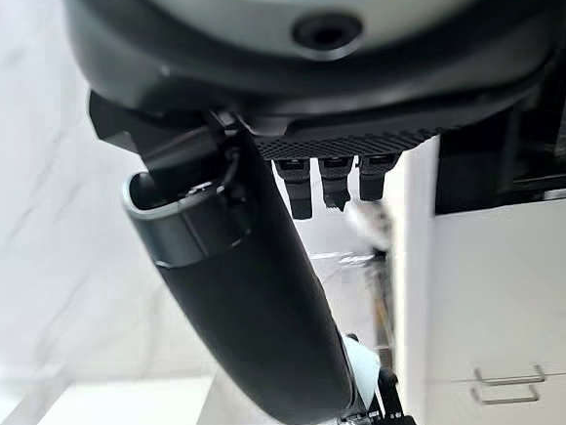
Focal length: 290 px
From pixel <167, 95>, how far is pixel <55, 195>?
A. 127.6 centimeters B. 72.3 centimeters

A. 127.6 centimeters

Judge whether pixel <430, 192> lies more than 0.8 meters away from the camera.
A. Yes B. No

B. No

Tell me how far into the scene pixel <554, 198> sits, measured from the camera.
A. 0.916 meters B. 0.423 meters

B. 0.423 meters

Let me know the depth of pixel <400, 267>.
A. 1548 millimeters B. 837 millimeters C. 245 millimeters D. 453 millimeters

D. 453 millimeters

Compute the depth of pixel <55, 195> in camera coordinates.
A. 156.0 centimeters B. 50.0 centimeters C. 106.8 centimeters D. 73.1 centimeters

C. 106.8 centimeters

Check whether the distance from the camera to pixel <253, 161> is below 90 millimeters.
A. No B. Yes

B. Yes

